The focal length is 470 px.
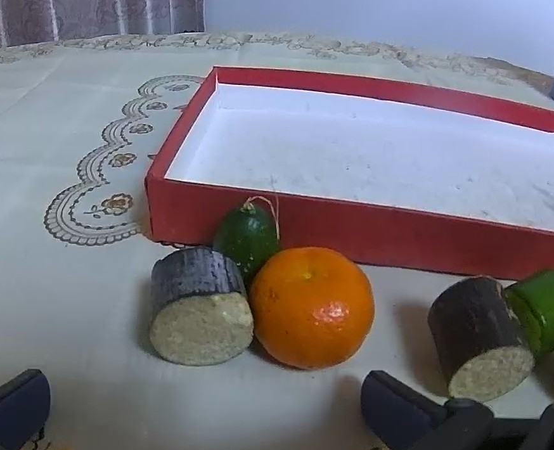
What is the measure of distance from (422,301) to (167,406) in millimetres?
116

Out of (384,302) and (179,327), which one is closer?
(179,327)

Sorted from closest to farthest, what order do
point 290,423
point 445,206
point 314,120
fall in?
1. point 290,423
2. point 445,206
3. point 314,120

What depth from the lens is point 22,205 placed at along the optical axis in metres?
0.240

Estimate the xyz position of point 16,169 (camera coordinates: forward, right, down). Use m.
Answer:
(0.273, -0.167, -0.039)

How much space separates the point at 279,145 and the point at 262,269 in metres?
0.159

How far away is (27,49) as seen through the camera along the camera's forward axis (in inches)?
22.41

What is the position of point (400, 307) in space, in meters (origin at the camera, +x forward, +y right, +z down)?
(0.194, 0.053, 0.034)

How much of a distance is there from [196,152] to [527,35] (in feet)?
3.520

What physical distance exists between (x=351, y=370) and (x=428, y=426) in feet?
0.220

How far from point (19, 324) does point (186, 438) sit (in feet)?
0.284

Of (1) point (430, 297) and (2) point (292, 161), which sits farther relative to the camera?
(2) point (292, 161)

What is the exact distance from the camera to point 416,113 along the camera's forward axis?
1.169 feet

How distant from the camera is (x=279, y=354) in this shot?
15.7cm

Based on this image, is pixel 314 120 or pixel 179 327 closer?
pixel 179 327

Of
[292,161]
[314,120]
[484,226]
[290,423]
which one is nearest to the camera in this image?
[290,423]

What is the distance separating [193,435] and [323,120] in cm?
26.5

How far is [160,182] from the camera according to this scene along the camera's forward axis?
201mm

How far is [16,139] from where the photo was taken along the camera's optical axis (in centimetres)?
31.3

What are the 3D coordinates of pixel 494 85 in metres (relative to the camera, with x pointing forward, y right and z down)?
(0.532, 0.276, -0.175)

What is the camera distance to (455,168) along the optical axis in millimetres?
307

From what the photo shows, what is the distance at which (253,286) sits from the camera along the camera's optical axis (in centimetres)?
16.4

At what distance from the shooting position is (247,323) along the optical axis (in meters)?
0.154
